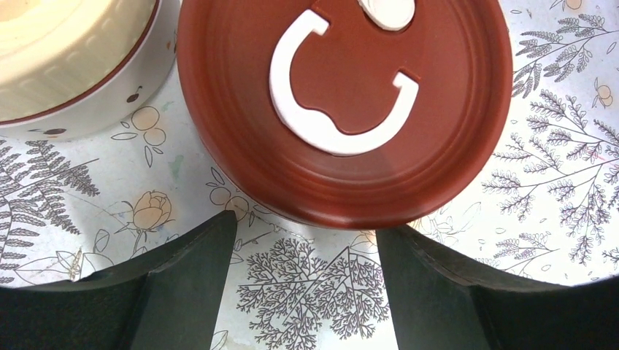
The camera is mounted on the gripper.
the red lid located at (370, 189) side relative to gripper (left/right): Right
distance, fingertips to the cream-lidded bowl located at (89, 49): 10.3 centimetres
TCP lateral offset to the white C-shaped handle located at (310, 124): Right 0.2 centimetres
